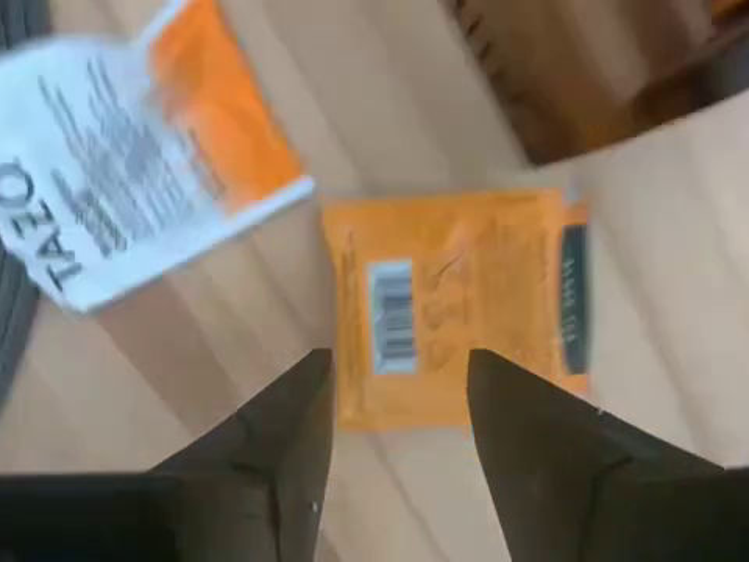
1. Of the two ends of the x-interval covering the white-and-orange sachet at (105, 149) and the orange sachet at (464, 305), which, right or left, is set by the white-and-orange sachet at (105, 149)?
left
2. Want the white-and-orange sachet at (105, 149) farther from the image centre? Push it from which side, right or left?
right
3. Using top-left origin pixel coordinates, which of the orange sachet at (464, 305) or the white-and-orange sachet at (105, 149) has the maximum vertical coordinate?
the orange sachet
